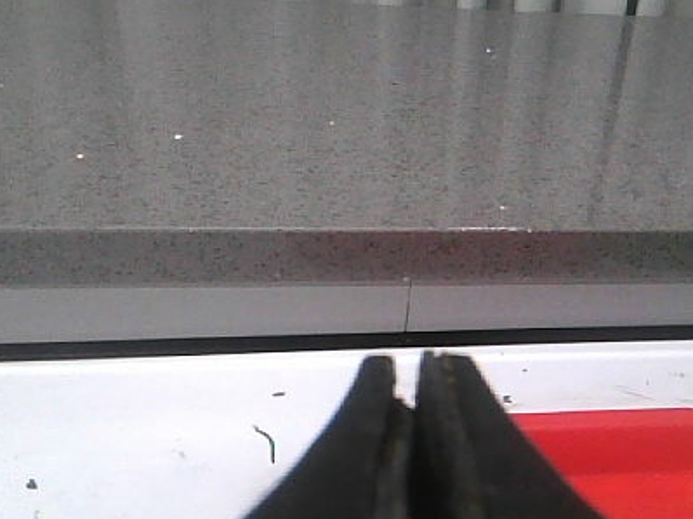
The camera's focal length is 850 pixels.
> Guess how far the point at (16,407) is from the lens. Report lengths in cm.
~53.8 centimeters
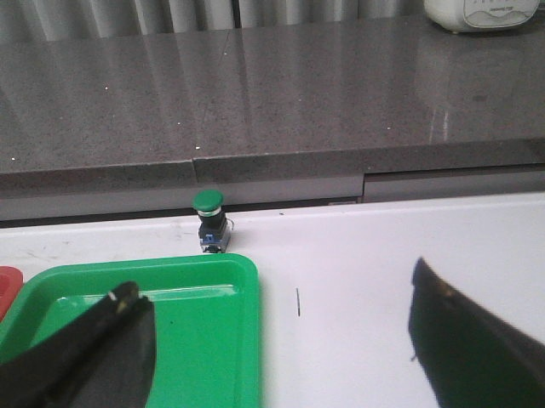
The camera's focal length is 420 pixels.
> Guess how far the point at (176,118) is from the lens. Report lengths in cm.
~63.1 centimeters
